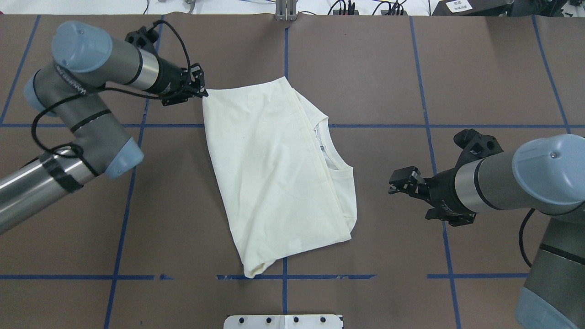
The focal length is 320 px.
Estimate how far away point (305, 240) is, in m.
0.778
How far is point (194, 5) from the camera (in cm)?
118.9
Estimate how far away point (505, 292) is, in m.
0.756
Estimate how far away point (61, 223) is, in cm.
79.4
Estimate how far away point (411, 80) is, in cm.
95.7
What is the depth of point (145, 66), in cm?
56.6
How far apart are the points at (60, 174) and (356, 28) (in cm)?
89.0
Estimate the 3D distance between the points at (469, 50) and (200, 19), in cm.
85.7
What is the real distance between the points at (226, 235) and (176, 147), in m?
0.283
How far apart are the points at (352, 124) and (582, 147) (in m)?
0.587
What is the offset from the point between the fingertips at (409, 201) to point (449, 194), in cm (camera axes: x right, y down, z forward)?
0.2, -2.9, -16.1
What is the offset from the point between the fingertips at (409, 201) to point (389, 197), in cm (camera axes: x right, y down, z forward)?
1.4, 1.1, 18.6
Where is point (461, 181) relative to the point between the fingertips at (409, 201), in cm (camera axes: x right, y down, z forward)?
0.5, -5.1, -18.8
